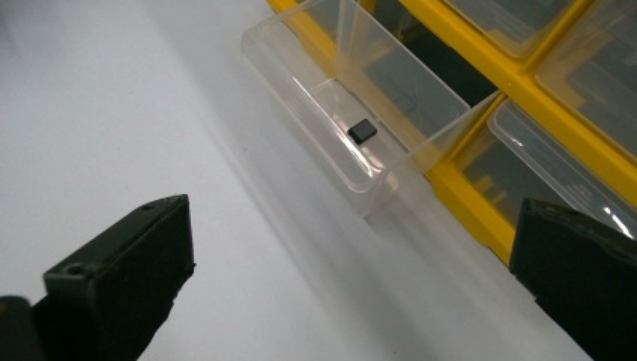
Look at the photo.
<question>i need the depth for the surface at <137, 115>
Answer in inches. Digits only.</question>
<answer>11.2</answer>
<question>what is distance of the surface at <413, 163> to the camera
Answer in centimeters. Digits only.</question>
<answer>19.3</answer>
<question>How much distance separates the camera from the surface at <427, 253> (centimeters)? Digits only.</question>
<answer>24.2</answer>
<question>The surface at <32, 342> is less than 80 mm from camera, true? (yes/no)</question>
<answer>Yes.</answer>
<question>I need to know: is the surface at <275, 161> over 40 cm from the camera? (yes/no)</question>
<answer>No.</answer>
